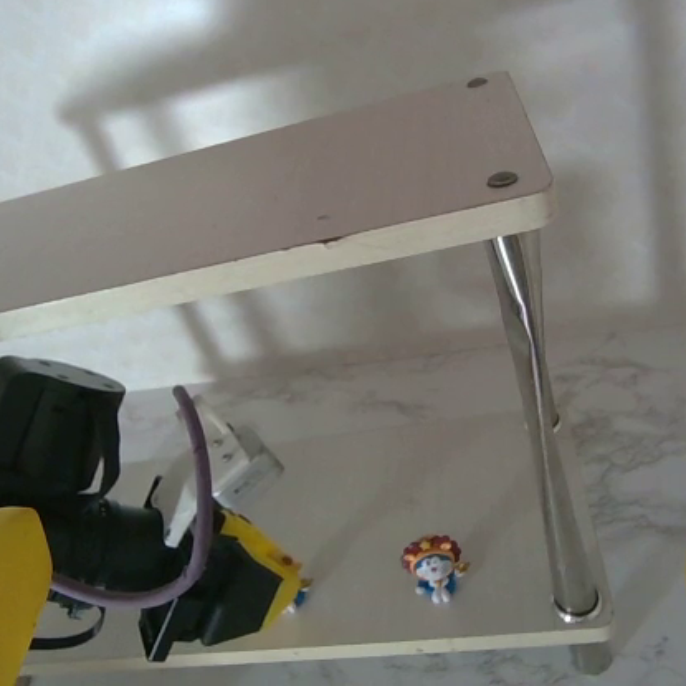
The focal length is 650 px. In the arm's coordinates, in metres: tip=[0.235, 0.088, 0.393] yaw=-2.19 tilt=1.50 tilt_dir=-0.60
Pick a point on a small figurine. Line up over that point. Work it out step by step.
Small figurine: at (432, 557)
Where the gripper would land: (419, 672)
Gap right in the image ≈ -0.034 m
Gap up in the image ≈ 0.215 m
Image right, in the arm's axes = (cos(yaw), sin(yaw)) = (cos(-2.19), sin(-2.19)) = (-0.580, -0.814)
Image up, in the arm's axes = (-sin(yaw), cos(yaw)) = (0.814, -0.580)
Move = gap right * image right + gap up * image up = -0.034 * (-0.580, -0.814) + 0.215 * (0.814, -0.580) = (0.195, -0.097) m
New position = tip + move = (0.235, 0.088) + (0.195, -0.097) = (0.430, -0.009) m
Distance to move = sqrt(0.195^2 + (-0.097)^2) = 0.218 m
Lined up to begin with (within 0.02 m)? 0.218 >= 0.02, so no
